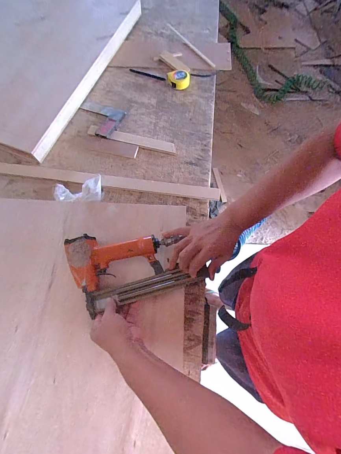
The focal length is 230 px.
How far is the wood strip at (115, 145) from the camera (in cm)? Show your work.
Edge pixels: (85, 140), (137, 153)
Physical span: about 16.3 cm
Apparent span = sqrt((137 - 85)^2 + (153 - 140)^2) = 54 px
Distance = focal length * physical span / apparent span = 230 * 16.3 / 54 = 69.4 cm
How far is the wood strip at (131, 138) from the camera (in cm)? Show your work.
Edge pixels: (88, 130), (175, 149)
Physical span: about 27.5 cm
Apparent span = sqrt((175 - 88)^2 + (149 - 130)^2) = 89 px
Distance = focal length * physical span / apparent span = 230 * 27.5 / 89 = 71.1 cm
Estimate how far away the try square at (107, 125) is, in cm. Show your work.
Edge pixels: (80, 107), (122, 120)
Physical span: about 14.0 cm
Apparent span = sqrt((122 - 80)^2 + (120 - 107)^2) = 44 px
Distance = focal length * physical span / apparent span = 230 * 14.0 / 44 = 73.2 cm
